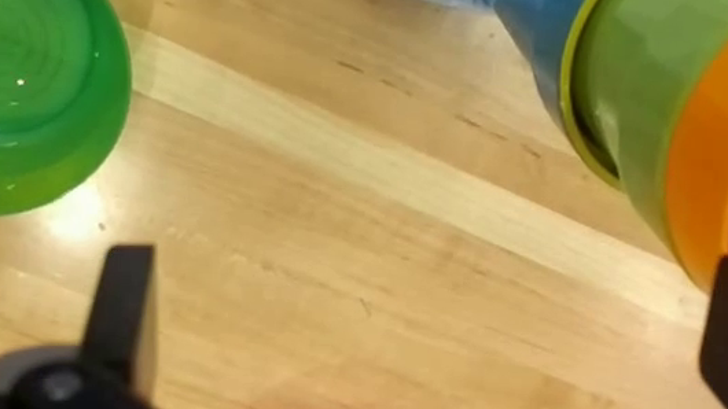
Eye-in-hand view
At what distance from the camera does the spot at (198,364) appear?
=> 49.3 cm.
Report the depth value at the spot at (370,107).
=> 44.2 cm.
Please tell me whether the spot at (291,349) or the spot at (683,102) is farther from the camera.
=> The spot at (291,349).
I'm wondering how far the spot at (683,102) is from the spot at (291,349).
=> 31.1 cm.
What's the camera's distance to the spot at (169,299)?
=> 47.4 cm.
